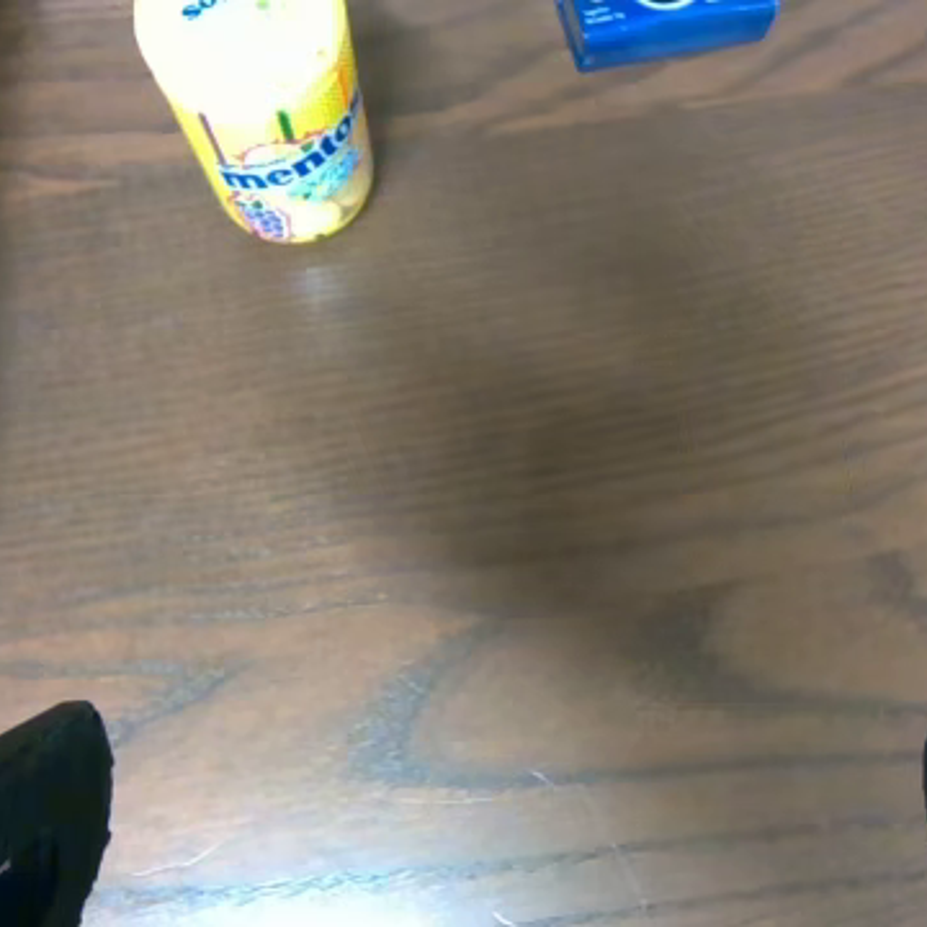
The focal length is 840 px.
(1) is the bottle left of the jaws
Solution: Yes
(2) Along the tool's pointing axis, how far past the tip is the bottle?
Solution: It's 169 mm.
